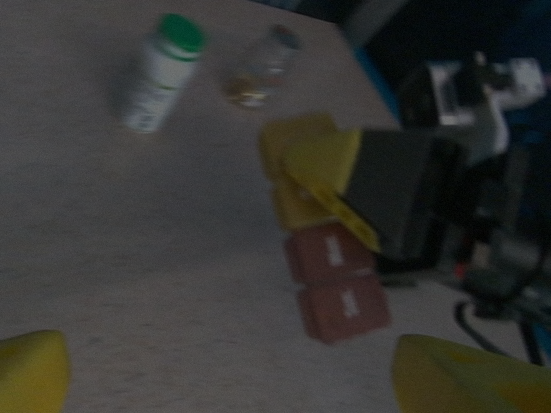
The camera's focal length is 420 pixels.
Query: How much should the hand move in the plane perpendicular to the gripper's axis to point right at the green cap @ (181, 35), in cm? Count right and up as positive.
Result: [-4.0, 3.8]
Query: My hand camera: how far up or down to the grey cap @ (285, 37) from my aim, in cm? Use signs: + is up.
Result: 2.4
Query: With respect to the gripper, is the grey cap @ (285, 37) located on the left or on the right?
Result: right
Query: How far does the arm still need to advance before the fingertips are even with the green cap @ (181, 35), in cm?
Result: 28.8
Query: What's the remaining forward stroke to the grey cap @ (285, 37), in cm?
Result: 41.4
